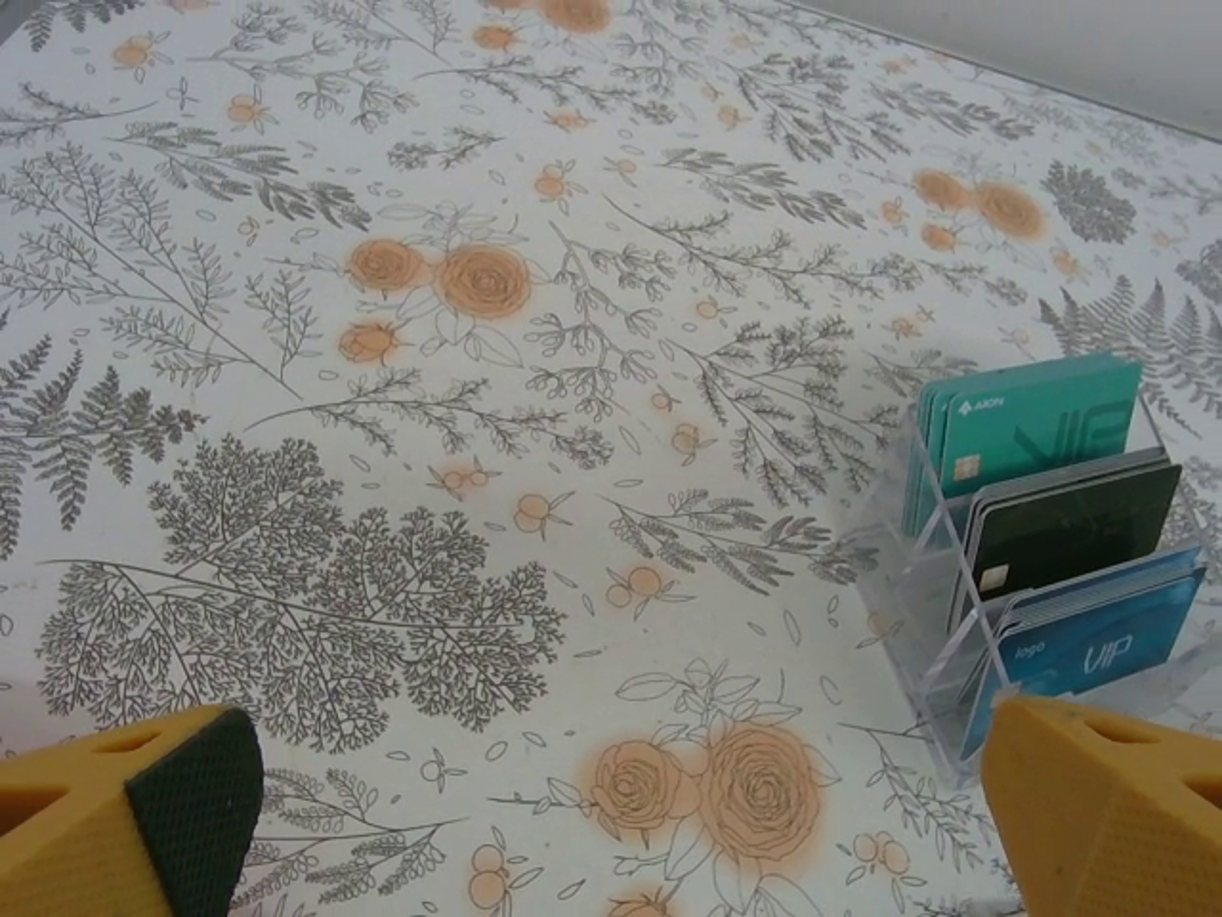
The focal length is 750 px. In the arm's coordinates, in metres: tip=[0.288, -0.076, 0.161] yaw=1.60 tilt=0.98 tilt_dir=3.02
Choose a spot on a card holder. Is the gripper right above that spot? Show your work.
Card holder: at (913, 577)
Where the gripper would land: (510, 828)
Offset right in the picture: about 0.129 m
Offset up in the picture: about 0.075 m
Picture right, in the arm's axes = (cos(yaw), sin(yaw)) = (cos(1.60), sin(1.60)) = (-0.029, 1.000)
Picture up, in the arm's axes = (-sin(yaw), cos(yaw)) = (-1.000, -0.029)
Move = offset right * picture right + offset up * picture up = 0.129 * (-0.029, 1.000) + 0.075 * (-1.000, -0.029) = (-0.079, 0.127) m
Target = tip + move = (0.288, -0.076) + (-0.079, 0.127) = (0.209, 0.051) m
Distance to move = sqrt((-0.079)^2 + 0.127^2) = 0.150 m
Lined up (within 0.02 m)? 0.150 >= 0.02, so no
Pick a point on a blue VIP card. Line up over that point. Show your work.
Blue VIP card: at (1117, 639)
Where the gripper would land: (510, 828)
Offset right in the picture: about 0.196 m
Offset up in the picture: about 0.055 m
Picture right, in the arm's axes = (cos(yaw), sin(yaw)) = (cos(1.60), sin(1.60)) = (-0.029, 1.000)
Picture up, in the arm's axes = (-sin(yaw), cos(yaw)) = (-1.000, -0.029)
Move = offset right * picture right + offset up * picture up = 0.196 * (-0.029, 1.000) + 0.055 * (-1.000, -0.029) = (-0.061, 0.194) m
Target = tip + move = (0.288, -0.076) + (-0.061, 0.194) = (0.227, 0.118) m
Distance to move = sqrt((-0.061)^2 + 0.194^2) = 0.203 m
Lined up to begin with (within 0.02 m)? 0.203 >= 0.02, so no
